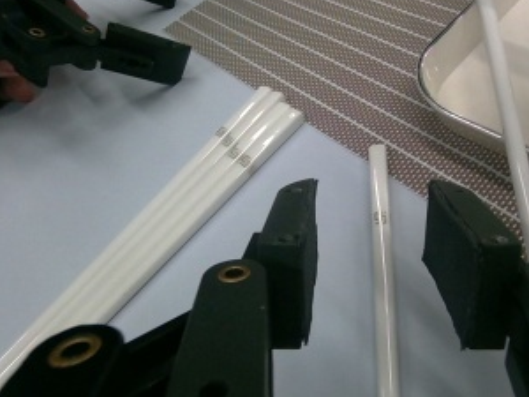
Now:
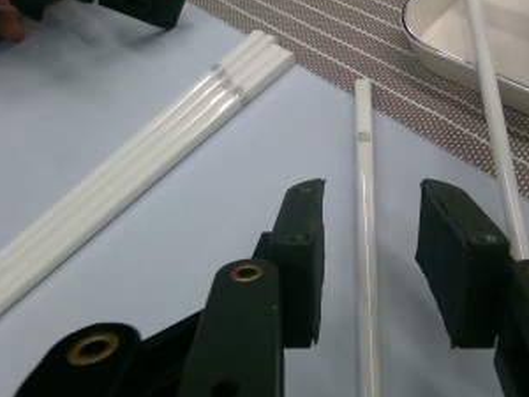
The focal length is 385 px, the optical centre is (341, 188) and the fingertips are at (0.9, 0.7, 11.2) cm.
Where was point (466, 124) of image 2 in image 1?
[493, 196]
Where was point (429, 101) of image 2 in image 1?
[451, 168]
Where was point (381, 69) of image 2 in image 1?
[397, 128]
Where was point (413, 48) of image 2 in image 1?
[431, 102]
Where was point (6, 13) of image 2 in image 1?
[12, 78]
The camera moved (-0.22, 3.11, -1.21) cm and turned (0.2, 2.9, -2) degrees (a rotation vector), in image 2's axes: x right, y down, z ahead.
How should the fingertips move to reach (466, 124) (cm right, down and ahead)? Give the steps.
In image 1: (493, 196)
Lens distortion: small
Corrected for the turn = (493, 196) rotated by (-0.2, -2.9, 2) degrees = (471, 202)
Disparity in y = 202 - 124 = 78 px
Pixels from centre = 202 - 188 = 14 px
Depth = (focal length * move down - pixels from centre * move ahead) / disparity = (385 * 3.11 - 14 * (-1.21)) / 78 = (1197.35 - (-16.94)) / 78 = 1214.29 / 78 = 15.6 cm
Right of the camera = (x - centre x) * depth / focal length = (466 - 341) * 15.6 / 385 = 5.1 cm
Down from the camera = (y - centre y) * depth / focal length = (124 - 188) * 15.6 / 385 = -2.6 cm
From the fingertips = (right, down, depth) - fingertips = (5.1, -2.6, 15.6) - (0.9, 0.7, 11.2) = (4.2, -3.3, 4.4) cm
Between the fingers? no
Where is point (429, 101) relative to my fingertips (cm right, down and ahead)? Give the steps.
In image 1: (451, 168)
Lens distortion: small
Corrected for the turn = (451, 168) rotated by (-0.2, -2.9, 2) degrees = (431, 173)
Disparity in y = 173 - 101 = 72 px
Pixels from centre = 173 - 188 = -15 px
Depth = (focal length * move down - pixels from centre * move ahead) / disparity = (385 * 3.11 - (-15) * (-1.21)) / 72 = (1197.35 - 18.15) / 72 = 1179.2 / 72 = 16.4 cm
Right of the camera = (x - centre x) * depth / focal length = (429 - 341) * 16.4 / 385 = 3.7 cm
Down from the camera = (y - centre y) * depth / focal length = (101 - 188) * 16.4 / 385 = -3.7 cm
From the fingertips = (right, down, depth) - fingertips = (3.7, -3.7, 16.4) - (0.9, 0.7, 11.2) = (2.8, -4.4, 5.2) cm
Between the fingers? no
